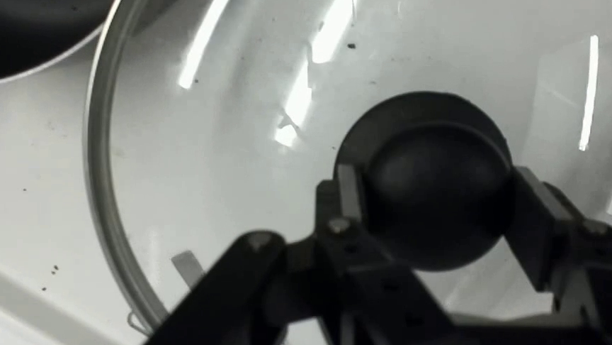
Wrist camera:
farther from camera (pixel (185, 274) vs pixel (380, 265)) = pixel (185, 274)
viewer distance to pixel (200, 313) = 98 mm
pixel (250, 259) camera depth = 113 mm
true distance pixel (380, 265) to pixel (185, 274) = 298 mm
